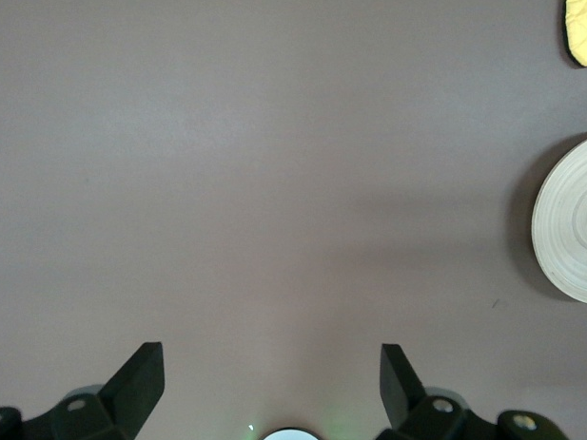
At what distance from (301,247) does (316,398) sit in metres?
0.300

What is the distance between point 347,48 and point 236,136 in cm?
22.6

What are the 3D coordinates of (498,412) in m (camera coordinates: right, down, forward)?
(0.395, 0.373, 0.697)

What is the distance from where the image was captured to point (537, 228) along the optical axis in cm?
60.3

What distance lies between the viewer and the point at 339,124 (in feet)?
1.994

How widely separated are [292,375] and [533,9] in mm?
737

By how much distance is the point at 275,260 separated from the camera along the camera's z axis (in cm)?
64.9

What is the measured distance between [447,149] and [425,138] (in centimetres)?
4.2

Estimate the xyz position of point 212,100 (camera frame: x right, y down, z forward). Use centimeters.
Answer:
(-13.2, -19.5, 60.4)

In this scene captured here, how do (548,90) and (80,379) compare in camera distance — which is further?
(80,379)

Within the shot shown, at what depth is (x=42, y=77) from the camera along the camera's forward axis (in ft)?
1.972

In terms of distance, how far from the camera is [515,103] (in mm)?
601

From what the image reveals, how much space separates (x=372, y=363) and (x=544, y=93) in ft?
1.801

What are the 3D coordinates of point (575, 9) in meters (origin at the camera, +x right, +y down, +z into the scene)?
(0.428, -0.320, 0.563)

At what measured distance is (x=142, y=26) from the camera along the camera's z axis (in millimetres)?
586

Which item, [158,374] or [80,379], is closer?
[158,374]

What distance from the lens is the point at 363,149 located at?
61.4cm

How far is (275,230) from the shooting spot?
639 mm

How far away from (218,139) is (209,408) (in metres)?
0.507

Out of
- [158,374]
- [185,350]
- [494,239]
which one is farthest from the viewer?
[185,350]

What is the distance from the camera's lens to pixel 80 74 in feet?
1.968

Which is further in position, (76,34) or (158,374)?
(76,34)

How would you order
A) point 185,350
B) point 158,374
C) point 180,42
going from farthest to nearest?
point 185,350, point 180,42, point 158,374
